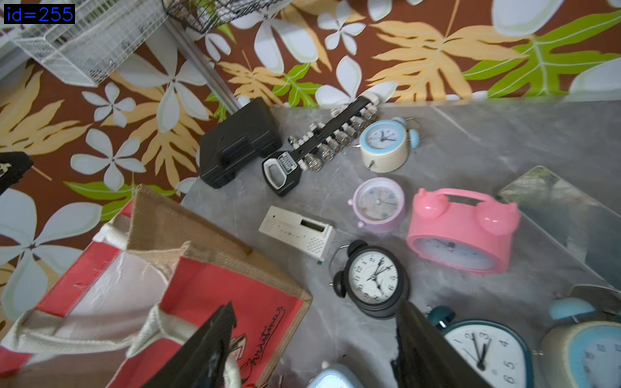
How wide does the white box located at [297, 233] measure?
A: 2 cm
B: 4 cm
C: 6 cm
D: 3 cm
C
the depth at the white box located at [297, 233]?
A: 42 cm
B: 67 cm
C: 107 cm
A
